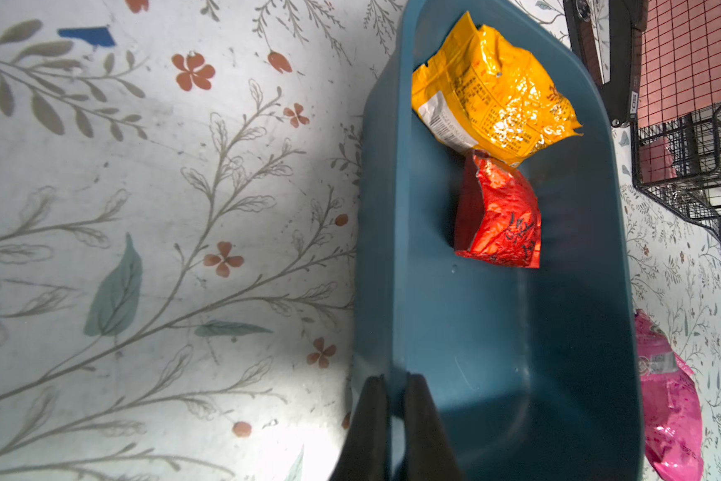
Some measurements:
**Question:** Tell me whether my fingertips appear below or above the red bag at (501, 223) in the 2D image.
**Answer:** below

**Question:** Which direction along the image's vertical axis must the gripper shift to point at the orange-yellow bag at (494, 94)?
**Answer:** up

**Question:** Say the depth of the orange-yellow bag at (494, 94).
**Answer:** 15.4cm

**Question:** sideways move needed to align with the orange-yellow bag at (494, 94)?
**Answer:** right 5.7cm

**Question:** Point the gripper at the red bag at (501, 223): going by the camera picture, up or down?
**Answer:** up

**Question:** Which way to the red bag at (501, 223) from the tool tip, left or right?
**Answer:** right

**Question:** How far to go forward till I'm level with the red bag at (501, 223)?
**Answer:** 8.3cm

